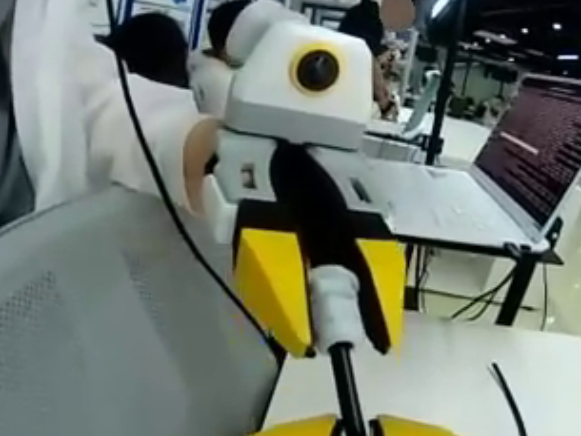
For this image, determine the depth of pixel (227, 318).
A: 116 centimeters B: 37 centimeters C: 21 centimeters D: 66 centimeters
B
For this image, determine the depth of pixel (319, 130).
A: 3 centimeters B: 21 centimeters C: 6 centimeters D: 11 centimeters
B
For this image, determine the depth of pixel (166, 389).
A: 42 centimeters B: 28 centimeters C: 19 centimeters D: 13 centimeters
B
